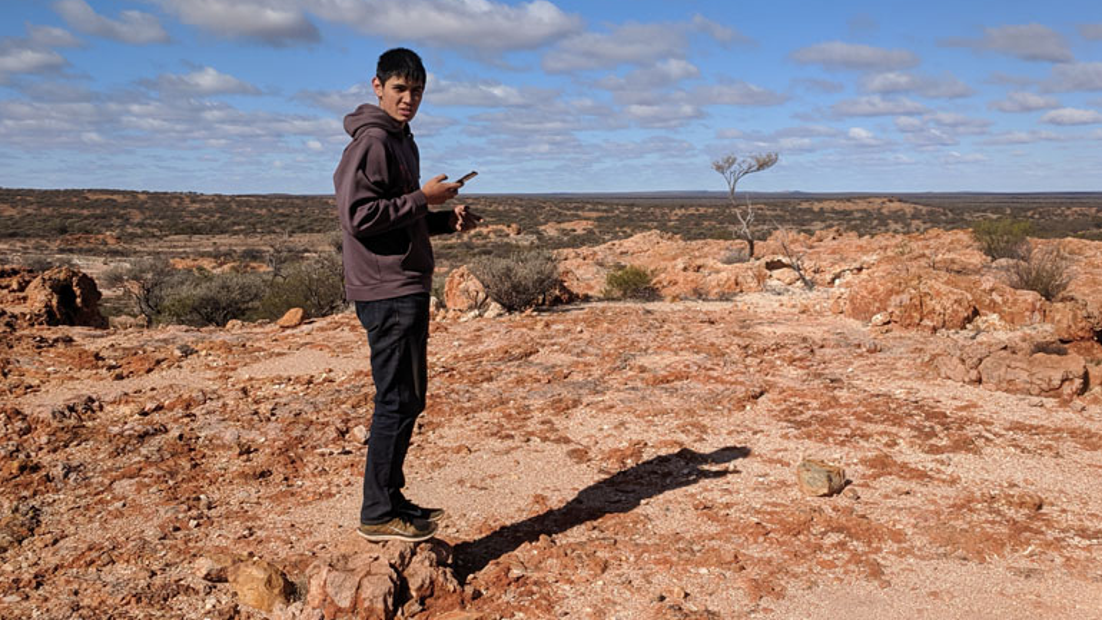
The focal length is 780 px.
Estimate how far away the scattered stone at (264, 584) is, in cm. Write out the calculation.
Edges: (230, 587), (293, 587)
Actual size: about 24.9 cm
Size in the image = 293 - 230 = 63 px
Distance from the camera = focal length * actual size / size in the image = 780 * 24.9 / 63 = 308.3 cm
